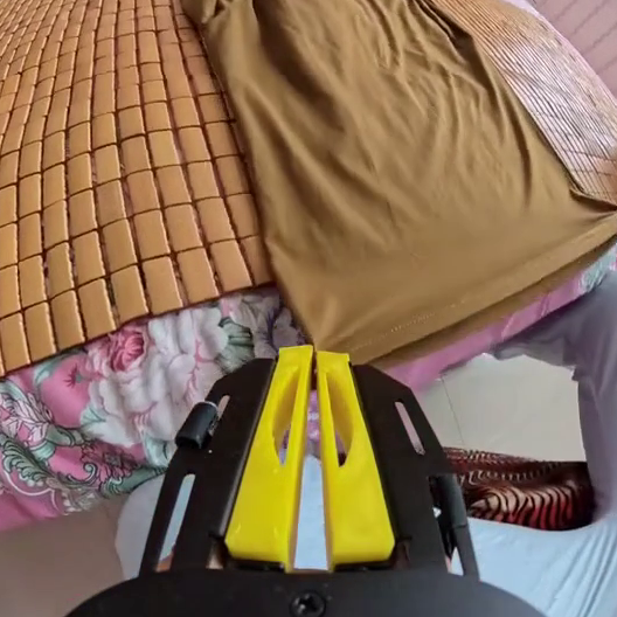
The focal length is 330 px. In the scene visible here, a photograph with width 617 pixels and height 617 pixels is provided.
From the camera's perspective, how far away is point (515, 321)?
13.03 inches

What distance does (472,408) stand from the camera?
0.894 metres

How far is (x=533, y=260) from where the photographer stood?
0.323m

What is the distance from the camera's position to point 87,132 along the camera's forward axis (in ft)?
0.777

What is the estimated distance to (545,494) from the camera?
0.282 meters

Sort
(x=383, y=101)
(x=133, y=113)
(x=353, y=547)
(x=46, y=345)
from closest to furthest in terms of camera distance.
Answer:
(x=353, y=547) < (x=46, y=345) < (x=133, y=113) < (x=383, y=101)

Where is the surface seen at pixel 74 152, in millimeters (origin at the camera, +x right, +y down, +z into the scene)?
(-204, -141, 231)

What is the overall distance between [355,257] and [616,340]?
438 mm

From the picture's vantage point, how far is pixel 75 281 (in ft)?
0.679

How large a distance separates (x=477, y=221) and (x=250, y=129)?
238 mm

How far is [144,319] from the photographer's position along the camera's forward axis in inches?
8.29

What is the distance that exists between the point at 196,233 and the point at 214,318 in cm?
6.7

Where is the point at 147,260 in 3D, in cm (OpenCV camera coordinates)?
(-11.5, -3.7, 22.0)

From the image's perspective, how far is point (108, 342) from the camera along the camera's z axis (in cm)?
20.2

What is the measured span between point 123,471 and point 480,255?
36.4cm

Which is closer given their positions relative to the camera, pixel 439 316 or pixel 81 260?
pixel 81 260

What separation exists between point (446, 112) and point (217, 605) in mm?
470

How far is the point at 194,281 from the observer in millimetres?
224

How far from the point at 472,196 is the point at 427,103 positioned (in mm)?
141

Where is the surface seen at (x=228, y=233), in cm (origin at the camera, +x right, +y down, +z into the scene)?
(-6.1, -5.8, 24.6)

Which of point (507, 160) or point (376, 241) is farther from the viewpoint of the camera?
point (507, 160)

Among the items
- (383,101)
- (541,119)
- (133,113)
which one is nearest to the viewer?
(133,113)
